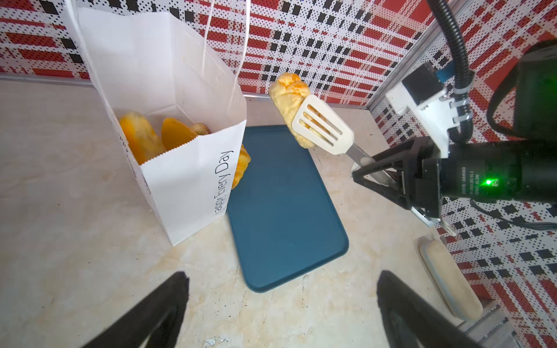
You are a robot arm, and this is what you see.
How far into the scene is pixel [120, 284], counting from the camera? ~32.2 cm.
What's the length of the vector from pixel [147, 311] to pixel [82, 147]? ~50.0 cm.
Can you tell how far pixel [147, 311] is from the camera? ~7.2 cm.
When you look at this picture and think about how far things are from the camera, which would you say is nearer, pixel [99, 303] or pixel [82, 147]? Pixel [99, 303].
Tell me by how much pixel [271, 42] is farther from the camera than pixel [276, 305]. ~18.5 cm.
Estimate the distance that separates pixel [99, 303] and pixel [120, 284]. ~3.1 cm.
Checking: how far is pixel [231, 206] from my camera right now? ~44.0 cm.
